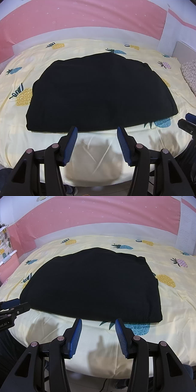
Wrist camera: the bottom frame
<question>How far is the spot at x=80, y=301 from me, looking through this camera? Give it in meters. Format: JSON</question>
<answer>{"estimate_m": 0.271}</answer>
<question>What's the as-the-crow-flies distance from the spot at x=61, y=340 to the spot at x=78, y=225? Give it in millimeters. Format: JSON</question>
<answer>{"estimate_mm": 1019}</answer>
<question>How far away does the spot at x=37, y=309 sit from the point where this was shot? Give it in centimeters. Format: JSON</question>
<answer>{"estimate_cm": 28.1}</answer>
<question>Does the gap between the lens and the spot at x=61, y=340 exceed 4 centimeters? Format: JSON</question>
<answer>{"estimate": true}</answer>
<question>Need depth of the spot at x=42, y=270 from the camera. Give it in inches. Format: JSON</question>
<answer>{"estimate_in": 14.7}</answer>
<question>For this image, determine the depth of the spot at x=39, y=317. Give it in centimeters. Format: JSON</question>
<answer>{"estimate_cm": 27.4}</answer>
